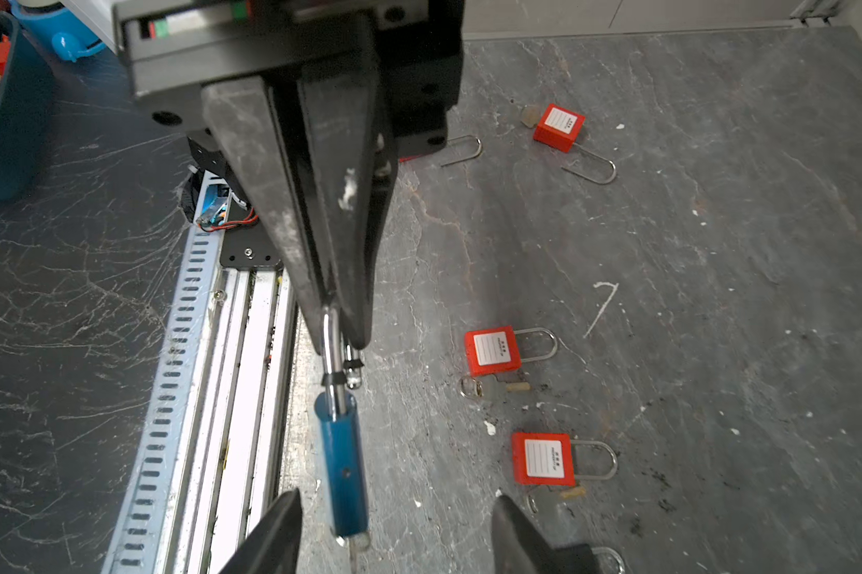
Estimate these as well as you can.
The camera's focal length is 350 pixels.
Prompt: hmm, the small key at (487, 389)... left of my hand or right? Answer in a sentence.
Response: For alignment with the small key at (487, 389), the direction of travel is right.

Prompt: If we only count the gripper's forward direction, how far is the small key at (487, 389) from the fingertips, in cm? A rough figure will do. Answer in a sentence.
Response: In the gripper's forward direction, the gap from the tips to the small key at (487, 389) measures 20cm.

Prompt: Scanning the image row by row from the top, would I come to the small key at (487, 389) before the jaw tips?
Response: Yes.

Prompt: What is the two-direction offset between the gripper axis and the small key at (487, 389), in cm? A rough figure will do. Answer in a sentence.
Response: The alignment correction needed for the small key at (487, 389) in the gripper's own frame is 9cm to the right and 13cm down.

